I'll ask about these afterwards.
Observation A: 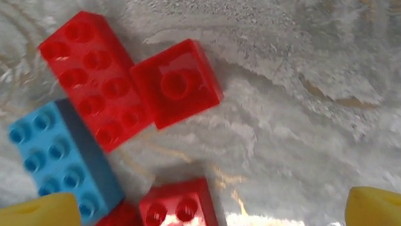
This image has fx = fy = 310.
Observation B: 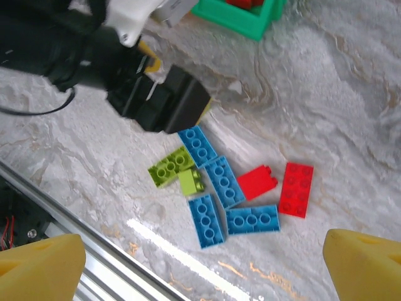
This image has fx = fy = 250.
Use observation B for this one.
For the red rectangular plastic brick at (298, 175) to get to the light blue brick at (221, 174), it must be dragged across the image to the left.
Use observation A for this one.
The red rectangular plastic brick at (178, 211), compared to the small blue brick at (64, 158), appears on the right side in the image.
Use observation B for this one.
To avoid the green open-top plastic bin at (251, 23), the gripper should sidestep left.
